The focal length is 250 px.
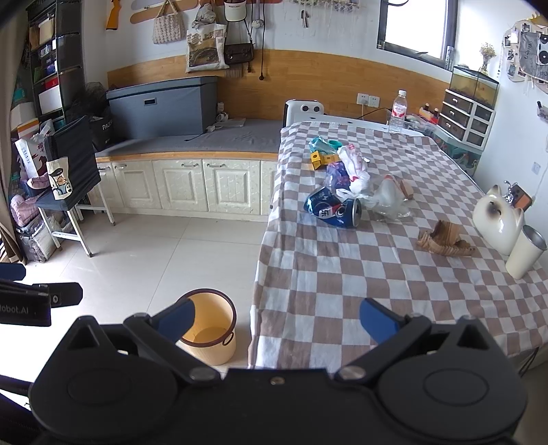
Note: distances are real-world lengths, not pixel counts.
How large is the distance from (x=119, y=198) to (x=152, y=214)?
0.297 metres

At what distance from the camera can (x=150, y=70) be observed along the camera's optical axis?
1.465m

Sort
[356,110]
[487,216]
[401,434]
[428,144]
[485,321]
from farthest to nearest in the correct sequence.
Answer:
[356,110], [428,144], [487,216], [485,321], [401,434]

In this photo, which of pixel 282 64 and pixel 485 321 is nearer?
pixel 485 321

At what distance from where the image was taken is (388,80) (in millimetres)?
1456

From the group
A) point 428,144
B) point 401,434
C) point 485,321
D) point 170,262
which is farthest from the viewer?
point 170,262

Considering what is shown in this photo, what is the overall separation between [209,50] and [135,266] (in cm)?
145.8

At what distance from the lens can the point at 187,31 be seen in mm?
1236

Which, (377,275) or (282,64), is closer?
(377,275)

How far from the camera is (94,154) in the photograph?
122.6 cm

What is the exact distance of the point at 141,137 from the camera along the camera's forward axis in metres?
1.474

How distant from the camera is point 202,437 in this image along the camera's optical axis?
0.117 feet

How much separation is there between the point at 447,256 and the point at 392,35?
1.799m

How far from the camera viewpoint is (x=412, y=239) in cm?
45.9

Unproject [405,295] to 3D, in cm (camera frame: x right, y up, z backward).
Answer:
(19.2, -8.9, -35.2)

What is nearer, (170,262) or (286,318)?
(286,318)

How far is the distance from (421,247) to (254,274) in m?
0.997

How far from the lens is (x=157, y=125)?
141.8 centimetres

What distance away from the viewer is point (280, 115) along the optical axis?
1.709 metres

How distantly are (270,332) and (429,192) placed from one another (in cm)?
58.7

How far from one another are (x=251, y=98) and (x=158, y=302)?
1.462 meters

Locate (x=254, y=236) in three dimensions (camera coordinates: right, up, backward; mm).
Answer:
(-157, 7, -1561)

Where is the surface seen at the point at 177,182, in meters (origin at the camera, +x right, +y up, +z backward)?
(-0.644, 0.343, -1.489)
